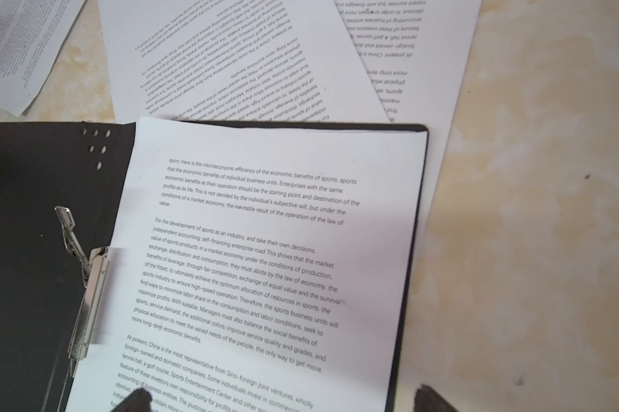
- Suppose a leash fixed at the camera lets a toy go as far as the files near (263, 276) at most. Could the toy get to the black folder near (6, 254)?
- no
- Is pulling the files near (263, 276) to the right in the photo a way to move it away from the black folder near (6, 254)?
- yes
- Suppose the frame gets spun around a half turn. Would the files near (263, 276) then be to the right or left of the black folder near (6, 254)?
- left
